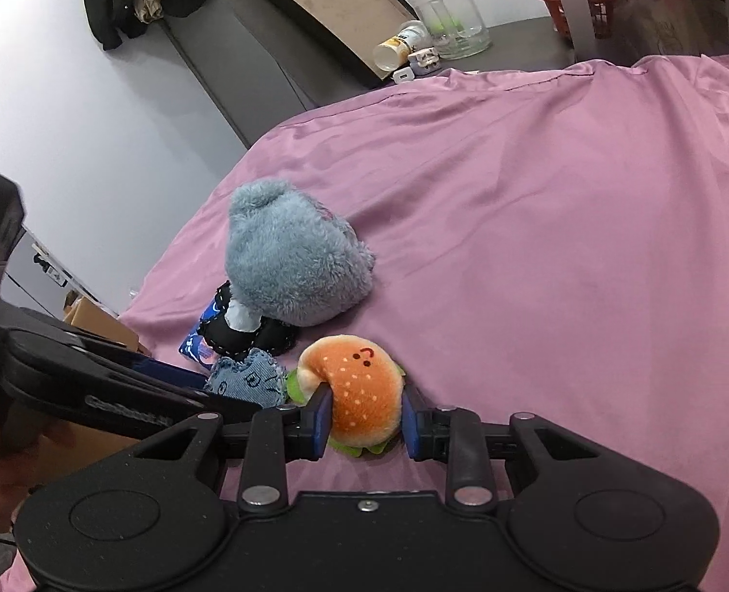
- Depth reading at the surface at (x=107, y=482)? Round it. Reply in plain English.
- Its depth is about 5 centimeters.
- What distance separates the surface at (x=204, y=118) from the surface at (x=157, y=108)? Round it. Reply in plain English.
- I'd say 23 centimeters.
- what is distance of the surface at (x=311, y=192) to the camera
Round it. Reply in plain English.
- Around 34 centimeters.
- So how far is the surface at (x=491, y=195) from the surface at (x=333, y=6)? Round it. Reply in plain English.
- The distance is about 70 centimeters.
